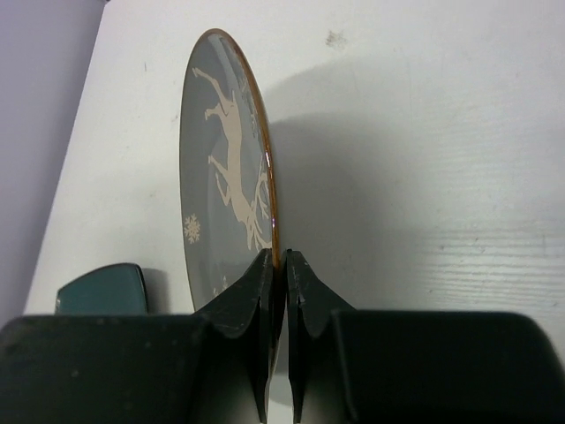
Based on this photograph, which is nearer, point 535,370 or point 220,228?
point 535,370

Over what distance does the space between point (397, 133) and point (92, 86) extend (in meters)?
0.538

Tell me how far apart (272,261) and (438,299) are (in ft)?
0.351

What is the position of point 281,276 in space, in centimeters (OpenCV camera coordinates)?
(0.1, 2.4, 12.5)

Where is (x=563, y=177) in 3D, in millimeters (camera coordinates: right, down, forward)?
(136, -16, 164)

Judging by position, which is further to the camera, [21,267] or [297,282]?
[21,267]

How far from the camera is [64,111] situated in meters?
0.595

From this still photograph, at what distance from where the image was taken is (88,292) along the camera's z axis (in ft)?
1.180

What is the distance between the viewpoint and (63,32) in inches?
23.68

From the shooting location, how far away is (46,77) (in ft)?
1.896

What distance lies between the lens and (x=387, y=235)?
208 millimetres

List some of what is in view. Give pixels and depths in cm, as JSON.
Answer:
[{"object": "grey-brown deer plate", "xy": [226, 168], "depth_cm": 20.7}]

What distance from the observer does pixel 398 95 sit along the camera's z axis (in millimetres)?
228

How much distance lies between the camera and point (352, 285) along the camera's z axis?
0.212 meters

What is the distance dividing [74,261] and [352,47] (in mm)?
411

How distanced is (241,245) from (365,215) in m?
0.081

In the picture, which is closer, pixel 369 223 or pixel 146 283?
pixel 369 223

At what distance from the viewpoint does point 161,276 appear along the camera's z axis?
0.328 meters
